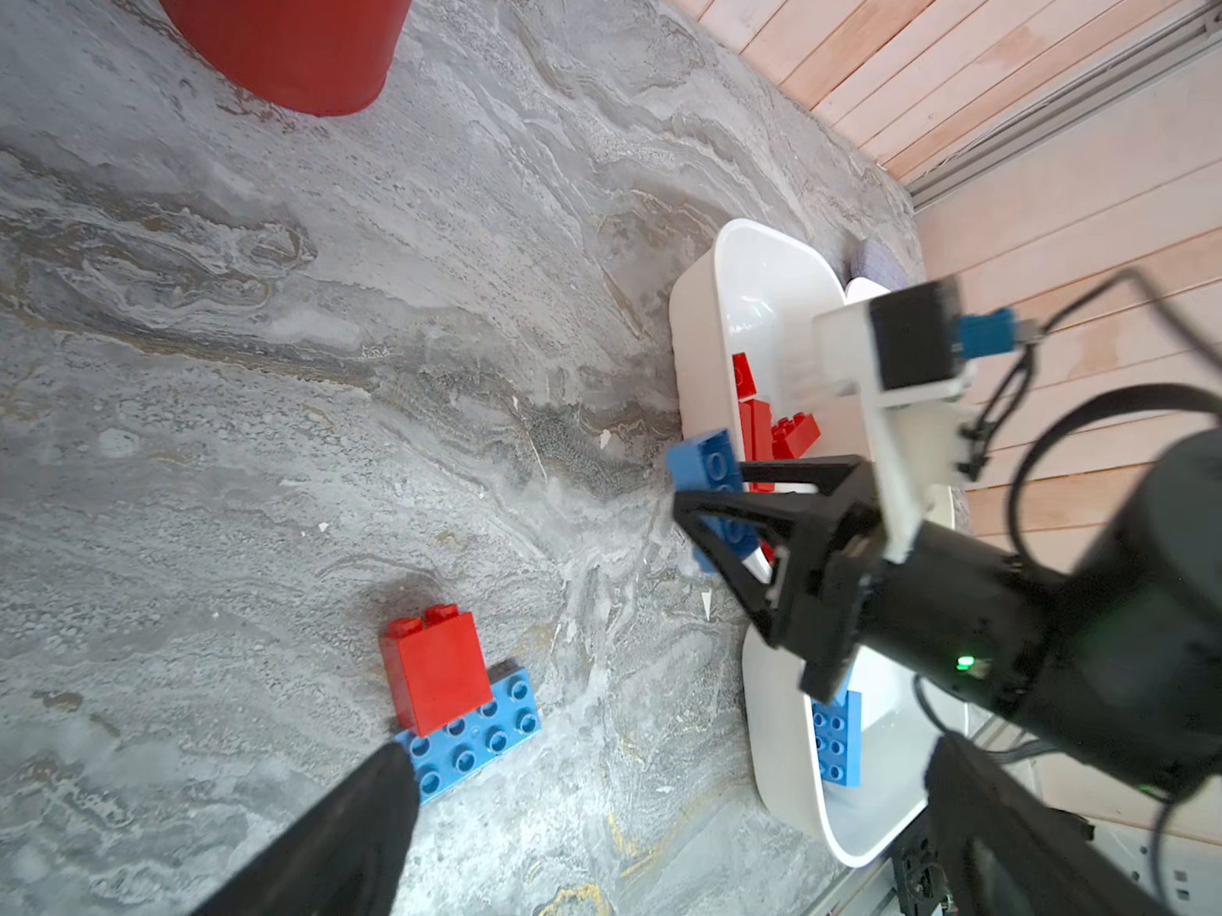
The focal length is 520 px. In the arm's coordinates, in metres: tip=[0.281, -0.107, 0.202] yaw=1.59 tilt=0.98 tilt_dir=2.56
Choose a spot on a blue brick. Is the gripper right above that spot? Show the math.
Blue brick: at (454, 752)
Going straight down, the gripper lands at: (406, 697)
Offset right in the picture: about 0.030 m
Offset up in the picture: about -0.026 m
Picture right, in the arm's axes = (cos(yaw), sin(yaw)) = (cos(1.59), sin(1.59)) = (-0.019, 1.000)
Picture up, in the arm's axes = (-sin(yaw), cos(yaw)) = (-1.000, -0.019)
Move = offset right * picture right + offset up * picture up = 0.030 * (-0.019, 1.000) + (-0.026) * (-1.000, -0.019) = (0.025, 0.030) m
New position = tip + move = (0.281, -0.107) + (0.025, 0.030) = (0.306, -0.077) m
Distance to move = sqrt(0.025^2 + 0.030^2) = 0.039 m
Lined up (within 0.02 m)? 0.039 >= 0.02, so no
